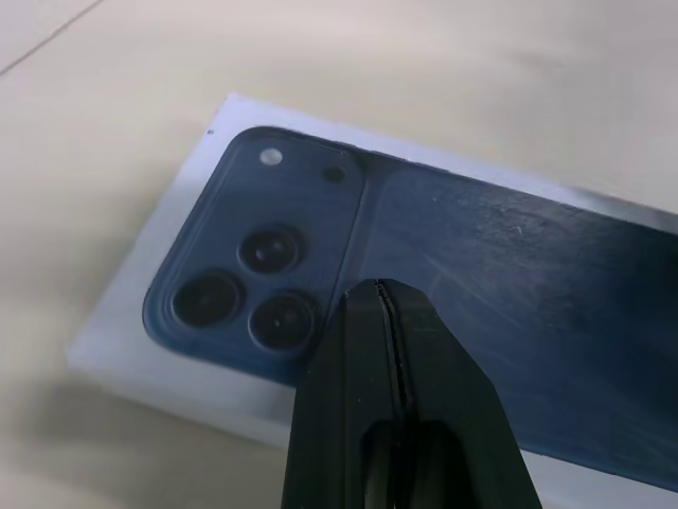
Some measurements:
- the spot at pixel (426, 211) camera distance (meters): 0.121
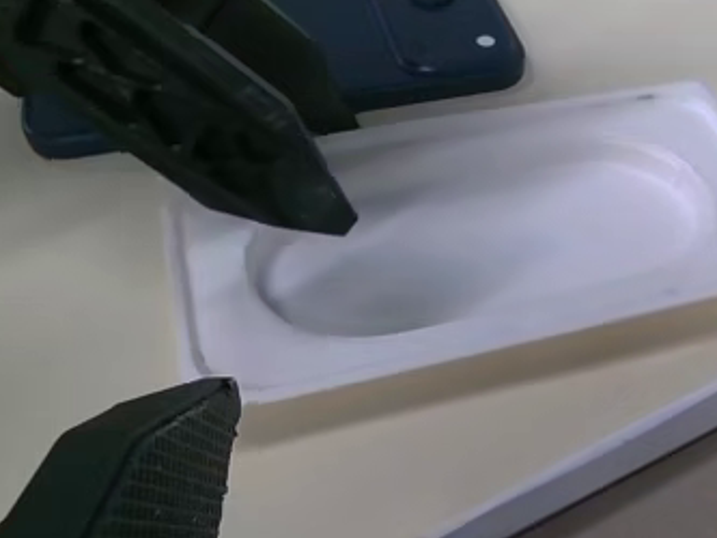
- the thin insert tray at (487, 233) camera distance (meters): 0.251
